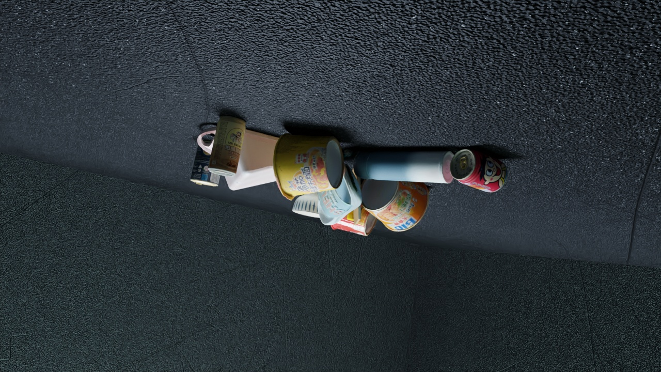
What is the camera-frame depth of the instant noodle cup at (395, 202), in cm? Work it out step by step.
Edges: (362, 204), (428, 204)
Physical size across the view ≈ 16.3 cm
Size in pixels = 428 - 362 = 66 px
Focal length ≈ 470 px
Depth = focal length × physical size / size in pixels = 470 × 16.3 / 66 = 116.1 cm
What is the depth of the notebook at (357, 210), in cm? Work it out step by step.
Edges: (354, 171), (356, 224)
Physical size across the view ≈ 13.3 cm
Size in pixels = √((356 - 354)² + (224 - 171)²) = 53 px
Depth = focal length × physical size / size in pixels = 470 × 13.3 / 53 = 117.9 cm
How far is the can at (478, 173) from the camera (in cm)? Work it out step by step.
Edges: (451, 160), (505, 181)
Physical size across the view ≈ 11.0 cm
Size in pixels = √((505 - 451)² + (181 - 160)²) = 58 px
Depth = focal length × physical size / size in pixels = 470 × 11.0 / 58 = 89.1 cm
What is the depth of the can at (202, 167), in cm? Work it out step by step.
Edges: (201, 148), (194, 182)
Physical size across the view ≈ 9.4 cm
Size in pixels = √((201 - 194)² + (182 - 148)²) = 35 px
Depth = focal length × physical size / size in pixels = 470 × 9.4 / 35 = 126.2 cm
